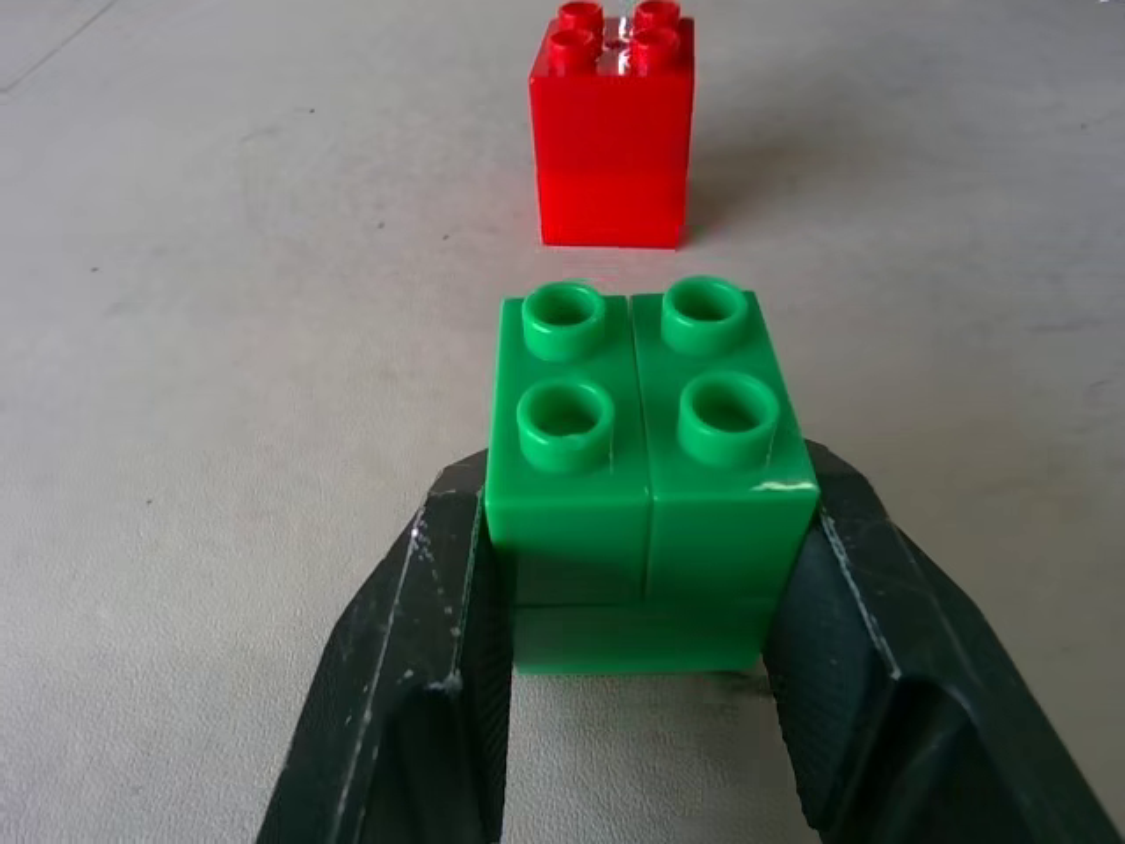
Please estimate the real-world length of the green cube at (568, 500), taking its longest visible dimension. Roughly is fine. Answer: 0.04 m
What's nearer the camera in this picture, the red cube at (610, 87) or the green cube at (568, 500)? Answer: The green cube
Can the hand, opened 0.03 m, get around the green cube at (568, 500)? Answer: Yes
